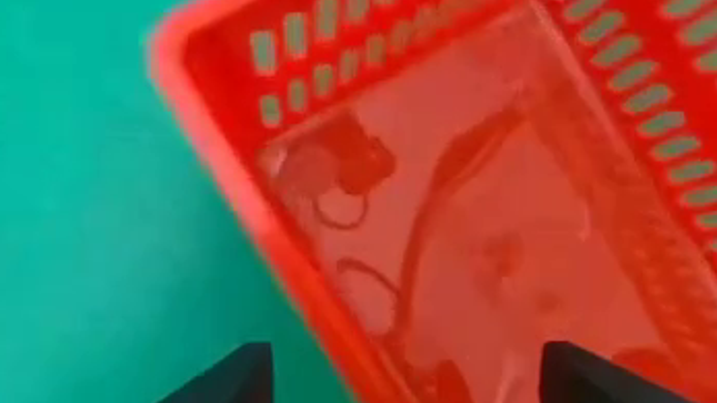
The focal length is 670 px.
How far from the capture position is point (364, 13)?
14.7cm

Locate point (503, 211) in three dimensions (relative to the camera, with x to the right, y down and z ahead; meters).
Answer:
(0.038, 0.003, 0.178)

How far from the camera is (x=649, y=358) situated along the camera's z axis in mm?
178

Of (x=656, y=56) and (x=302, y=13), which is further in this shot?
(x=656, y=56)

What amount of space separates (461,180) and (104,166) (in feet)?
0.295

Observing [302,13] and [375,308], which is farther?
[375,308]

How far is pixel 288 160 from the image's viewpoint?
0.170m

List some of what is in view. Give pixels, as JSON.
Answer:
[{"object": "side wall", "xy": [358, 325]}]

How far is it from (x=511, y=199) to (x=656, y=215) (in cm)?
4.2

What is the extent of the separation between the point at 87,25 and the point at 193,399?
0.389 feet

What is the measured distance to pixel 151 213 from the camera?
16.1 cm

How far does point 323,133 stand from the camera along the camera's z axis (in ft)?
0.568

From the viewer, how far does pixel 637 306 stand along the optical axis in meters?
0.180

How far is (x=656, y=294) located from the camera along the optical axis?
18.2 centimetres

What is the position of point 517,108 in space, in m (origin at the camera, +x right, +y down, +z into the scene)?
(0.043, -0.025, 0.184)

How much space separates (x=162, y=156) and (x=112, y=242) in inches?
0.95

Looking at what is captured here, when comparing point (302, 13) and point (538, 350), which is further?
point (538, 350)

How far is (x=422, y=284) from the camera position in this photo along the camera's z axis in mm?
170
